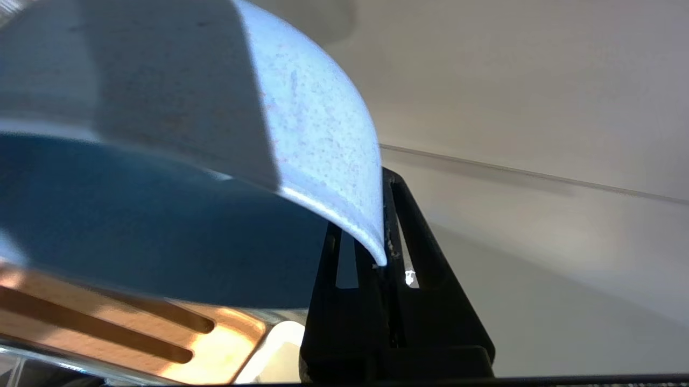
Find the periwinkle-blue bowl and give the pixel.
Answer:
(302, 107)

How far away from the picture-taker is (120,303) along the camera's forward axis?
6.93 inches

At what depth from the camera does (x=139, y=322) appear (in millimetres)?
180

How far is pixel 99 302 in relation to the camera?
6.65 inches

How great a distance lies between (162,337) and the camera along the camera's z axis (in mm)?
187
